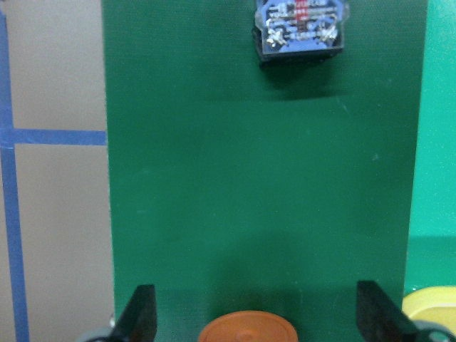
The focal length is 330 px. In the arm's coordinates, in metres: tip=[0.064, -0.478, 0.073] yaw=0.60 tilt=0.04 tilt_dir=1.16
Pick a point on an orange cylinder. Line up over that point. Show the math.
Orange cylinder: pixel (245, 329)
Where the gripper would land: (252, 283)
Gap right in the image ≈ -0.004 m
Gap up in the image ≈ -0.022 m
Image right, in the arm's axes = (cos(yaw), sin(yaw)) = (cos(0.60), sin(0.60)) = (0.825, 0.565)
Image up, in the arm's axes = (-sin(yaw), cos(yaw)) = (-0.565, 0.825)
Move = gap right × image right + gap up × image up = -0.004 × (0.825, 0.565) + (-0.022) × (-0.565, 0.825) = (0.009, -0.020) m
Target = tip + move = (0.064, -0.478) + (0.009, -0.020) = (0.073, -0.498) m
Length of the move = √(0.009² + (-0.020)²) = 0.022 m
Lined up already (within 0.02 m)? 0.022 ≥ 0.02, so no
